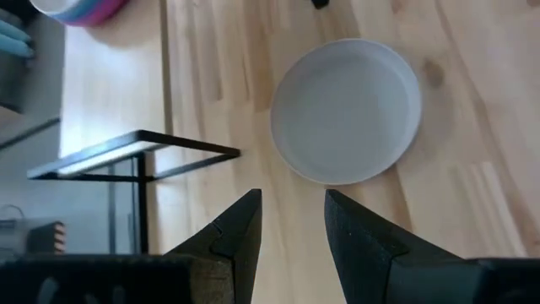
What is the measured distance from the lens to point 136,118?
1.017 ft

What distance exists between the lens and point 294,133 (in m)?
0.382

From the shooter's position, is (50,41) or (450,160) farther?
(50,41)

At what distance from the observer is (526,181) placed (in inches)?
10.41

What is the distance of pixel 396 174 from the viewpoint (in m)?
0.317

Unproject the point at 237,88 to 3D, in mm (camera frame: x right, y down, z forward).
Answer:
(-55, -106, 439)

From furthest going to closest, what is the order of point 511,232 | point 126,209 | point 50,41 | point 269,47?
1. point 50,41
2. point 126,209
3. point 269,47
4. point 511,232

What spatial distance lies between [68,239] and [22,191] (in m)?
0.876

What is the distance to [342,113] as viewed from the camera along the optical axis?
356 millimetres

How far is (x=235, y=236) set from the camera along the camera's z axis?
0.222 feet

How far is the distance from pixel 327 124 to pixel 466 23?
0.193 m

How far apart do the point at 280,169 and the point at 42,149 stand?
2.867 meters

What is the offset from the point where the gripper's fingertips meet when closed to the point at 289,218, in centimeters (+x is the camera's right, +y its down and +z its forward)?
(1.4, 6.6, 25.6)

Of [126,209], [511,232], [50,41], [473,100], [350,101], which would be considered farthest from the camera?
[50,41]

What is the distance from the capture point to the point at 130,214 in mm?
478

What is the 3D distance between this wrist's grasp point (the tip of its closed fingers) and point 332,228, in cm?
2.0

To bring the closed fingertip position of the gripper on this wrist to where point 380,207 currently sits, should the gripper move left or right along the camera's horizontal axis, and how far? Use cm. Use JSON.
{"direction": "right", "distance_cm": 11.7}

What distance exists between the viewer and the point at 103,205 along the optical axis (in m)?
1.900

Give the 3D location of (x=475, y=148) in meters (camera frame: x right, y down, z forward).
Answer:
(0.216, -0.006, 0.287)

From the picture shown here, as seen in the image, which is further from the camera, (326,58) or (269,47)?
(269,47)

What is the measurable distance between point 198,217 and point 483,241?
1.199 feet

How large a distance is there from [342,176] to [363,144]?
1.85 inches

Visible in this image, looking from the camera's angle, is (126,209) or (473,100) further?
(126,209)

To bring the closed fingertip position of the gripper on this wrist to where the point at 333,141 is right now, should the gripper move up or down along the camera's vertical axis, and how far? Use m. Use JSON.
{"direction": "up", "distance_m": 0.036}

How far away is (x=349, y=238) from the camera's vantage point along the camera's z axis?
0.080 m

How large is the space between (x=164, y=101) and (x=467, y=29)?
35.2 centimetres

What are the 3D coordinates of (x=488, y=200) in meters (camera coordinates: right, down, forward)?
(0.220, 0.047, 0.275)
